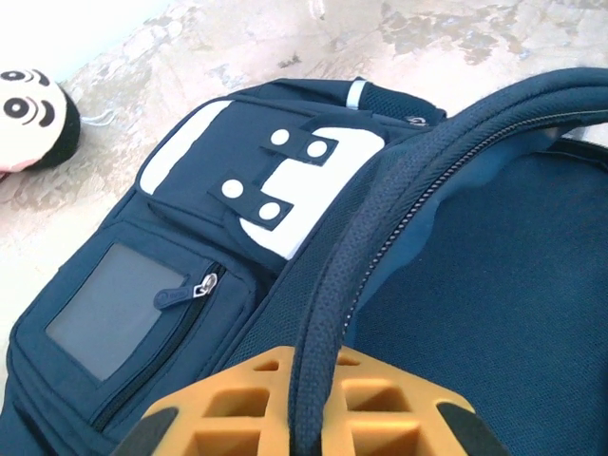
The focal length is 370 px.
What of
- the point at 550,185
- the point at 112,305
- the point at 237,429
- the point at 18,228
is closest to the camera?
the point at 237,429

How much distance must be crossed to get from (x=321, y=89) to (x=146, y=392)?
0.269 metres

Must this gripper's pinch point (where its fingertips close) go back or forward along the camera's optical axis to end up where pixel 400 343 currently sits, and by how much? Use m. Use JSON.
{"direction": "forward", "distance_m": 0.085}

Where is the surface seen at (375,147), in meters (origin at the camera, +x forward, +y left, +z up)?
(0.251, -0.051, 0.053)

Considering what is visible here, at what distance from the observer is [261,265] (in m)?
0.230

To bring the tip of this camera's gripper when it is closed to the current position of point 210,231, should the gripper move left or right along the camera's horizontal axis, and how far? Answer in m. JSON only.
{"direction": "left", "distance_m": 0.062}

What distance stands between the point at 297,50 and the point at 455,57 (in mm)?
195

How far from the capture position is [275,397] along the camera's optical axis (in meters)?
0.067

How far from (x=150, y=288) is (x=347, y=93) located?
0.223 metres

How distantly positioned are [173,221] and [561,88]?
0.803 ft

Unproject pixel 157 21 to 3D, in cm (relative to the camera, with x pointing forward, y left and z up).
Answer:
(56.2, 21.9, 31.3)

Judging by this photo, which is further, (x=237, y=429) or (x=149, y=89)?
(x=149, y=89)

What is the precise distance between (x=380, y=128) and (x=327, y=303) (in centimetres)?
21.7

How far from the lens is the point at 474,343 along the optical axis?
0.560 ft

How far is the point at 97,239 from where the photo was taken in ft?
0.939

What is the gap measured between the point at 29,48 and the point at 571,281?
674 mm

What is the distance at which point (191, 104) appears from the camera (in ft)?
1.482

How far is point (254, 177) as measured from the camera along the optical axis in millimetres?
270

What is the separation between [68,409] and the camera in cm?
21.8

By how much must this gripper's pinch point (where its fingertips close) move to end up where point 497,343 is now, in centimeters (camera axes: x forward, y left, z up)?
(7.4, -8.9, -2.0)

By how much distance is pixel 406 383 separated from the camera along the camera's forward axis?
0.069 metres

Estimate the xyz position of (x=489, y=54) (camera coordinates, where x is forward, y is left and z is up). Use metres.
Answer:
(0.431, -0.223, 0.201)

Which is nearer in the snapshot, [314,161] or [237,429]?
[237,429]

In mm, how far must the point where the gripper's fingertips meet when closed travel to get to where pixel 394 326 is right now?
102

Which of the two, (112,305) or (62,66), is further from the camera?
(62,66)

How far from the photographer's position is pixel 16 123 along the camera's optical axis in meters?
0.358

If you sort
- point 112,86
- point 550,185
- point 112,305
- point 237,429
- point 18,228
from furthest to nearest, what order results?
point 112,86, point 18,228, point 112,305, point 550,185, point 237,429
